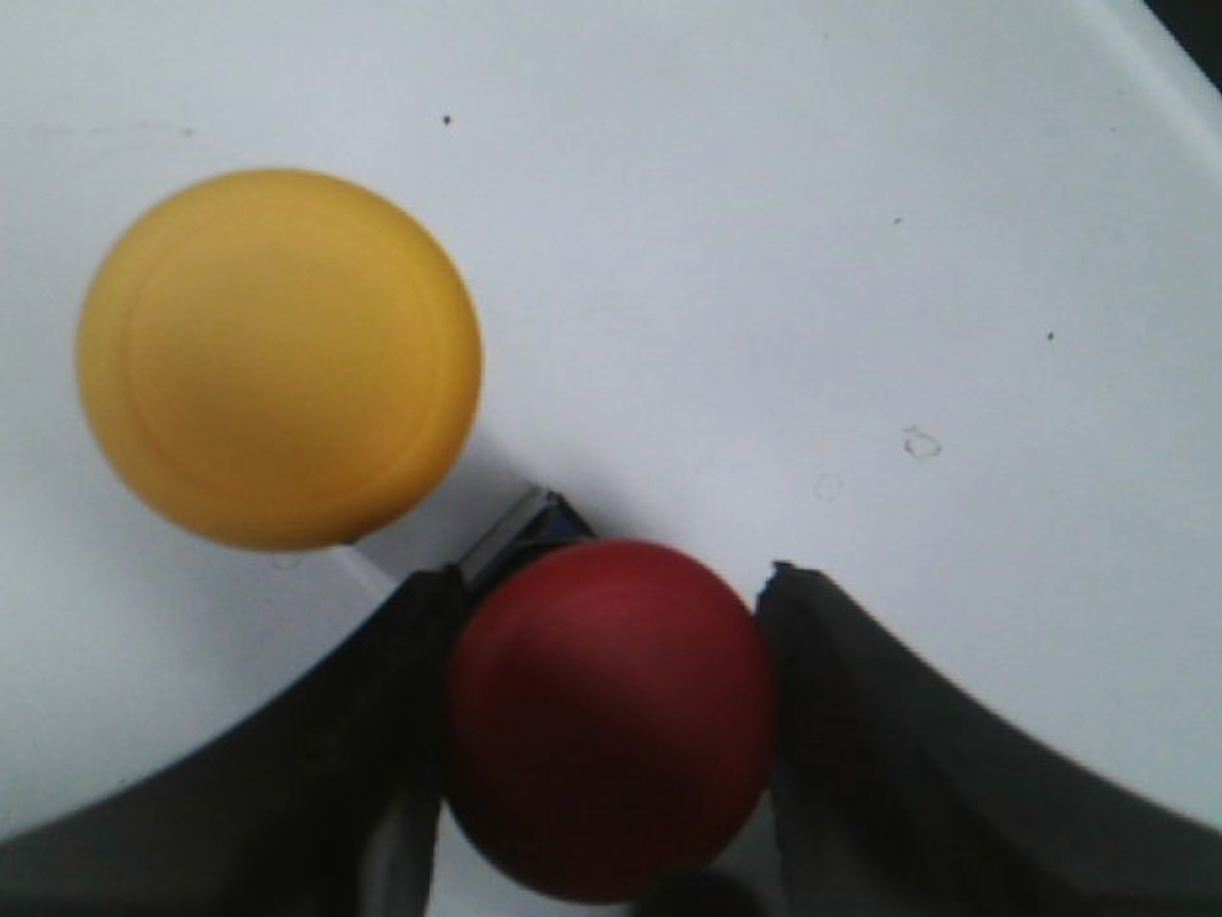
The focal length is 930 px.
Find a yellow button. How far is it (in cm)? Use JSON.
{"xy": [277, 339], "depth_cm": 9.2}
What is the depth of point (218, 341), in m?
0.091
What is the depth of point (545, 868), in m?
0.101
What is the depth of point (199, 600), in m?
0.159
